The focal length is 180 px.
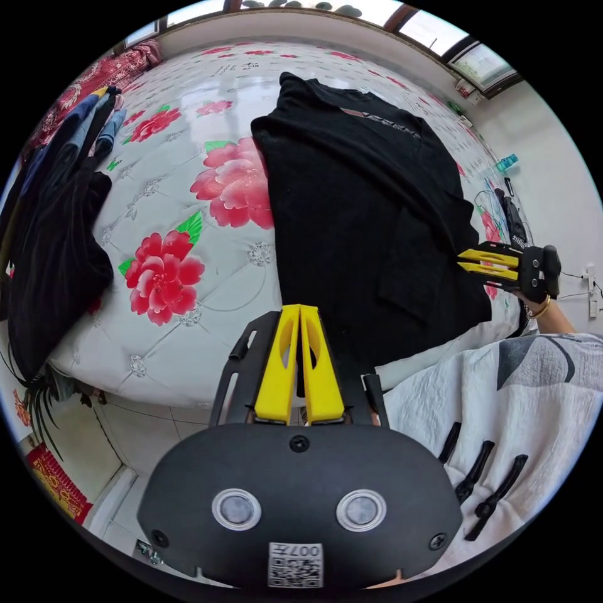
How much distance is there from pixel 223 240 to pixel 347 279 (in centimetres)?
16.1

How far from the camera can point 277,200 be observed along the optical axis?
7.82 inches

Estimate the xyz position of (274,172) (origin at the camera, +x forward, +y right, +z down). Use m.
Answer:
(0.197, -0.039, -0.182)

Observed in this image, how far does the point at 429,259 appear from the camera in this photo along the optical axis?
9.34 inches

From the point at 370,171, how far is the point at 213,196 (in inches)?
9.68

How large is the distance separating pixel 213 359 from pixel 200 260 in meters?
0.121

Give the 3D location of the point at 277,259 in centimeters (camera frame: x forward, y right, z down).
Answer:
(19.8, -3.0, -5.6)

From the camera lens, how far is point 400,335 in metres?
0.226

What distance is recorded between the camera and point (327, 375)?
76mm

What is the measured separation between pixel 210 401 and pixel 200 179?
30.5 cm

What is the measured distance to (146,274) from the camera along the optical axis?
175 mm

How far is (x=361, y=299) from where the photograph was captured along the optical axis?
0.215m

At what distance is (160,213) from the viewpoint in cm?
17.7

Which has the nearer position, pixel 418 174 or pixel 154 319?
pixel 154 319

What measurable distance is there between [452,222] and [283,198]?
0.351 m

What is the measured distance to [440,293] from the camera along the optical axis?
0.804ft

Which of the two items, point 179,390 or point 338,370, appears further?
point 179,390

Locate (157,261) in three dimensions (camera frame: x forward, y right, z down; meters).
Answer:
(0.179, -0.190, -0.059)

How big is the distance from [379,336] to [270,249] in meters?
0.179

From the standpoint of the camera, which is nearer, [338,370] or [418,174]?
[338,370]

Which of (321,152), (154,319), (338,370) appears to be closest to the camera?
(338,370)

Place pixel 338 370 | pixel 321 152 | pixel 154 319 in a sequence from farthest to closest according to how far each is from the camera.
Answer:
pixel 321 152
pixel 154 319
pixel 338 370

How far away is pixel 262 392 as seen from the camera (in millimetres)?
67
